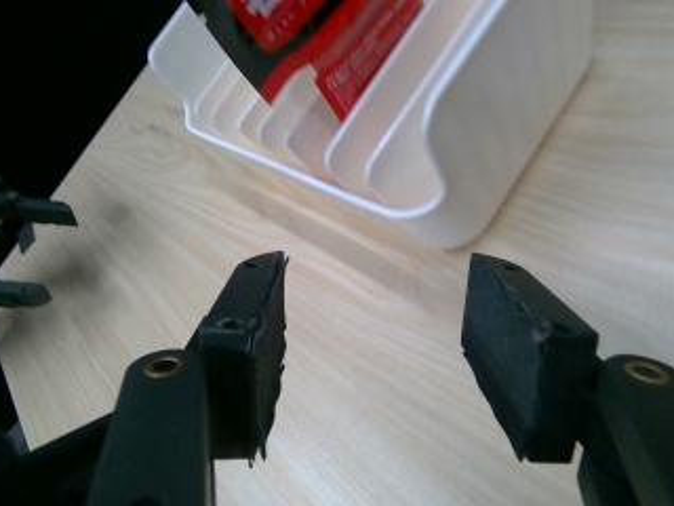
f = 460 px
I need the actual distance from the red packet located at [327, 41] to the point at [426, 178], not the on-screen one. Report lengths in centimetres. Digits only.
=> 7
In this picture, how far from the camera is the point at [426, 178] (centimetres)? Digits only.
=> 20
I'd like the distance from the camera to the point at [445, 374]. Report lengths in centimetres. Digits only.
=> 20
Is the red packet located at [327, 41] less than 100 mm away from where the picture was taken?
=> no
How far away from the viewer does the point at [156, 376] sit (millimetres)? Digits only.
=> 66
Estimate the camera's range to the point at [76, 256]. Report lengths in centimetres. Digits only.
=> 43
